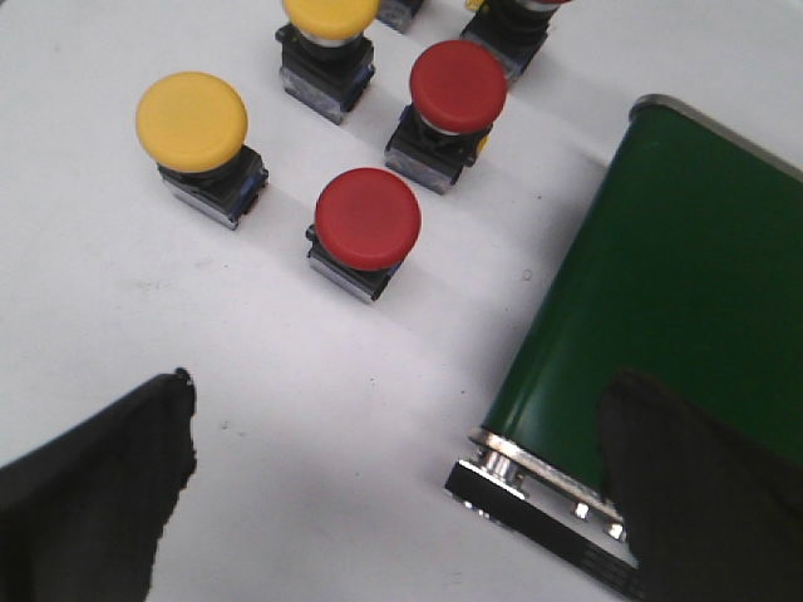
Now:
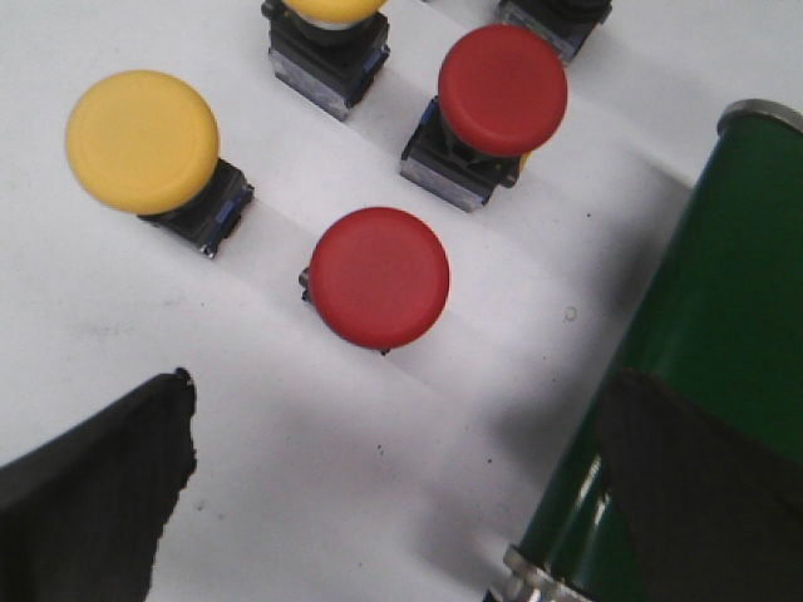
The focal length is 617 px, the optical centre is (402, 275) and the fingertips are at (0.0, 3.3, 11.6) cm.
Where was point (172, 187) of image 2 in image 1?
[211, 153]
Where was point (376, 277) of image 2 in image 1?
[365, 216]
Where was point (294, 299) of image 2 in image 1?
[300, 262]
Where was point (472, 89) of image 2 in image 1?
[434, 84]
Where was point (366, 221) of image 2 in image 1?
[357, 177]
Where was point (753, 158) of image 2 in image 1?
[652, 136]
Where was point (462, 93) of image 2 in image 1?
[427, 87]
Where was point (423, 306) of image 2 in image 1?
[401, 238]
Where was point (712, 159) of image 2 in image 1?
[623, 141]
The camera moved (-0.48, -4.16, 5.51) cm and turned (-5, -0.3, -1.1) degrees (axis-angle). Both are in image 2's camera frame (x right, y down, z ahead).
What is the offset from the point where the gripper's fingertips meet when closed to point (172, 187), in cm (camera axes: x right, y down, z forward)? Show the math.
Match in image 1: (211, 153)
Lens distortion: small
Without the rotation = (211, 153) rotated by (5, 0.3, 1.1) degrees = (213, 92)
Parallax in y = 92 - 187 = -95 px
Pixels from centre = 92 - 275 = -183 px
Depth = (focal length * move down - pixels from centre * move ahead) / parallax = (617 * (-4.16) - (-183) * 5.51) / (-95) = (-2566.72 - (-1008.33)) / (-95) = -1558.39 / (-95) = 16.4 cm
Right of the camera = (x - centre x) * depth / focal length = (172 - 402) * 16.4 / 617 = -6.1 cm
Down from the camera = (y - centre y) * depth / focal length = (187 - 275) * 16.4 / 617 = -2.3 cm
Offset = (right, down, depth) - fingertips = (-6.1, -2.3, 16.4) - (0.0, 3.3, 11.6) = (-6.1, -5.6, 4.8) cm
If I closed now, would that point be between the fingertips? no
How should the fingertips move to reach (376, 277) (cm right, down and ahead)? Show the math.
Match in image 1: (365, 216)
Lens distortion: small
Without the rotation = (365, 216) rotated by (5, 0.3, 1.1) degrees = (369, 160)
Parallax in y = 160 - 277 = -117 px
Pixels from centre = 160 - 275 = -115 px
Depth = (focal length * move down - pixels from centre * move ahead) / parallax = (617 * (-4.16) - (-115) * 5.51) / (-117) = (-2566.72 - (-633.65)) / (-117) = -1933.07 / (-117) = 16.5 cm
Right of the camera = (x - centre x) * depth / focal length = (376 - 402) * 16.5 / 617 = -0.7 cm
Down from the camera = (y - centre y) * depth / focal length = (277 - 275) * 16.5 / 617 = 0.1 cm
Offset = (right, down, depth) - fingertips = (-0.7, 0.1, 16.5) - (0.0, 3.3, 11.6) = (-0.7, -3.2, 4.9) cm
If I closed now, would that point be between the fingertips? no
